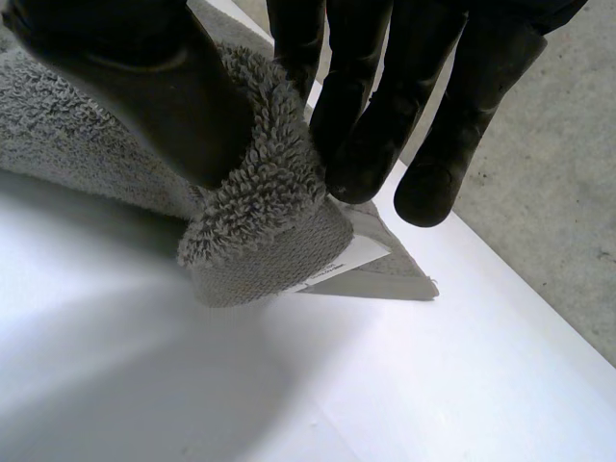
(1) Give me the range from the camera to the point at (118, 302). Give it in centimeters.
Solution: 16.9 centimeters
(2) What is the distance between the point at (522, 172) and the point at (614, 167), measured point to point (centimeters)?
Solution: 11.4 centimeters
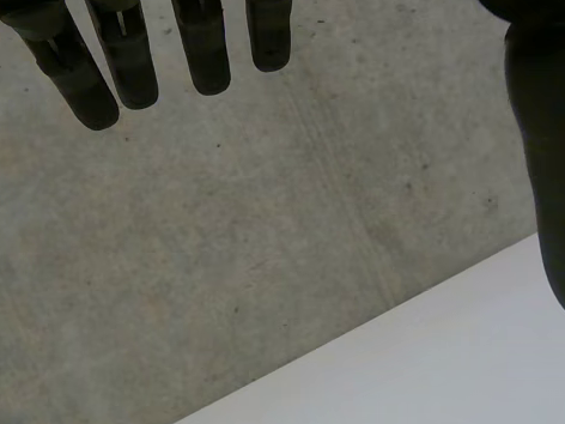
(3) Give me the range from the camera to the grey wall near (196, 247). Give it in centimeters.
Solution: 64.1 centimeters
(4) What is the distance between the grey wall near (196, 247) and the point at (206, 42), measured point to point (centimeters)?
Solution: 50.8 centimeters
